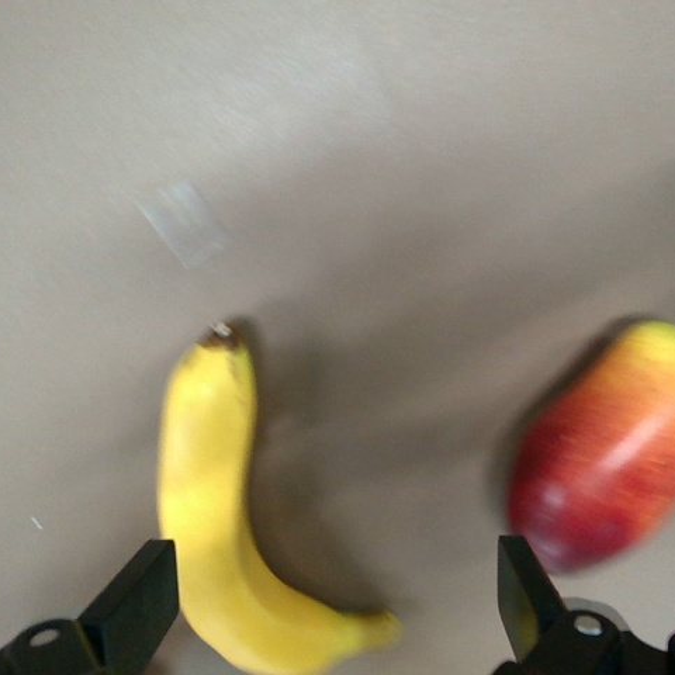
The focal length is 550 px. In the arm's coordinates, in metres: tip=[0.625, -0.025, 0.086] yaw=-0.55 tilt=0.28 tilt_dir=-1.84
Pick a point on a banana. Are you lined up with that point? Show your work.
Banana: at (215, 522)
Where the gripper would land: (335, 410)
Gap right in the picture ≈ -0.053 m
Gap up in the picture ≈ -0.035 m
Picture right, in the arm's axes = (cos(yaw), sin(yaw)) = (cos(-0.55), sin(-0.55)) = (0.853, -0.523)
Picture up, in the arm's axes = (-sin(yaw), cos(yaw)) = (0.523, 0.853)
Move = gap right * picture right + gap up * picture up = -0.053 * (0.853, -0.523) + (-0.035) * (0.523, 0.853) = (-0.064, -0.002) m
Target = tip + move = (0.625, -0.025) + (-0.064, -0.002) = (0.561, -0.027) m
Length of the move = sqrt((-0.064)^2 + (-0.002)^2) = 0.064 m
Lined up (within 0.02 m)? 0.064 >= 0.02, so no
